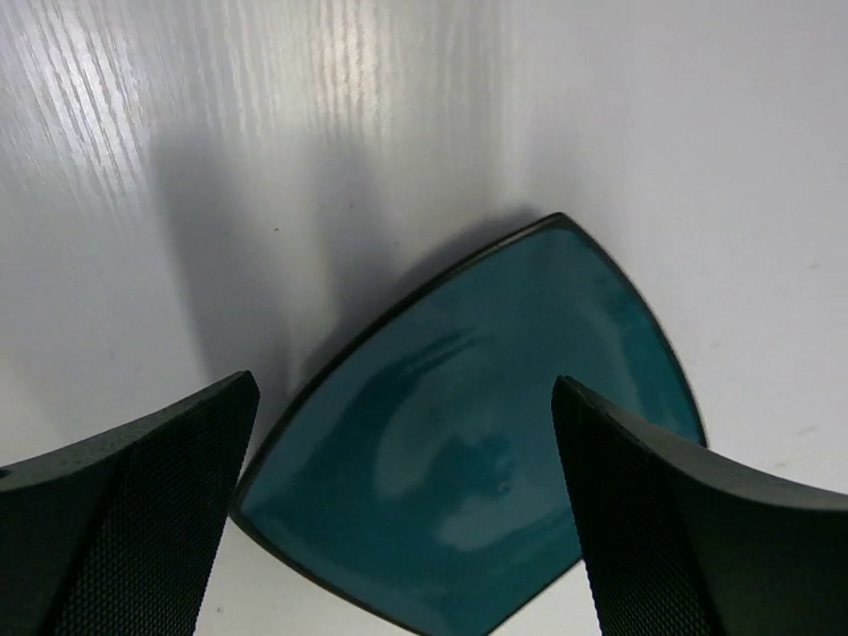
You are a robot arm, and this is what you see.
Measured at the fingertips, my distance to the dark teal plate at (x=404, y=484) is 8.9 centimetres.
